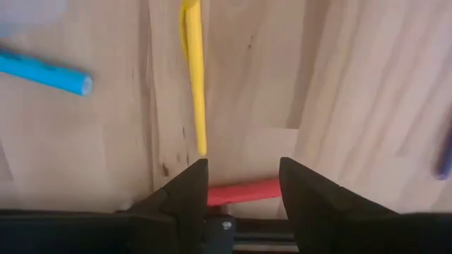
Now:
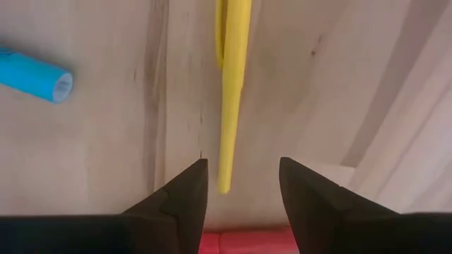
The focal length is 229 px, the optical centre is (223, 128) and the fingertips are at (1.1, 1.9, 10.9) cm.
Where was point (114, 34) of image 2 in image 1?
[117, 47]
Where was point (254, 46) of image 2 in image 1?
[209, 46]
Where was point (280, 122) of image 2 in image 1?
[235, 98]
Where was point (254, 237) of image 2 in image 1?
[229, 190]
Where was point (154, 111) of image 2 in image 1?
[147, 95]
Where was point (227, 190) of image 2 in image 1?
[205, 153]
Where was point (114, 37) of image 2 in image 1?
[118, 49]
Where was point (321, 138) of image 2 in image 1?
[267, 108]
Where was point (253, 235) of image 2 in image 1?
[228, 188]
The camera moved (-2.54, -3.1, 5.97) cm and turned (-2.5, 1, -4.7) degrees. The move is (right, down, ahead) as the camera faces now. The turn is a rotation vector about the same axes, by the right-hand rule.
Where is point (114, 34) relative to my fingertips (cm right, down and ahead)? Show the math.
In image 1: (117, 47)
Lens distortion: small
With the camera's turn undone = (117, 47) rotated by (2.5, -1, 4.7) degrees = (118, 26)
Shift in y = 26 - 34 = -8 px, too small to triangulate
Depth ~ 11.8 cm
Right of the camera = (x - centre x) * depth / focal length = (114 - 223) * 11.8 / 229 = -5.6 cm
Down from the camera = (y - centre y) * depth / focal length = (34 - 128) * 11.8 / 229 = -4.8 cm
Offset = (right, down, depth) - fingertips = (-5.6, -4.8, 11.8) - (1.1, 1.9, 10.9) = (-6.7, -6.7, 0.9) cm
Would the fingertips close on that exact spot? no
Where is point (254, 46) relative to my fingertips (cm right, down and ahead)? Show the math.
In image 1: (209, 46)
Lens distortion: small
With the camera's turn undone = (209, 46) rotated by (2.5, -1, 4.7) degrees = (212, 33)
Shift in x = 212 - 254 = -42 px
Pixels from centre = 212 - 223 = -11 px
Depth = (focal length * move right - pixels from centre * move ahead) / shift = (229 * (-2.54) - (-11) * 5.97) / (-42) = (-581.66 - (-65.67)) / (-42) = -515.99 / (-42) = 12.3 cm
Right of the camera = (x - centre x) * depth / focal length = (254 - 223) * 12.3 / 229 = 1.7 cm
Down from the camera = (y - centre y) * depth / focal length = (46 - 128) * 12.3 / 229 = -4.4 cm
Offset = (right, down, depth) - fingertips = (1.7, -4.4, 12.3) - (1.1, 1.9, 10.9) = (0.6, -6.3, 1.4) cm
Would the fingertips close on that exact spot? no
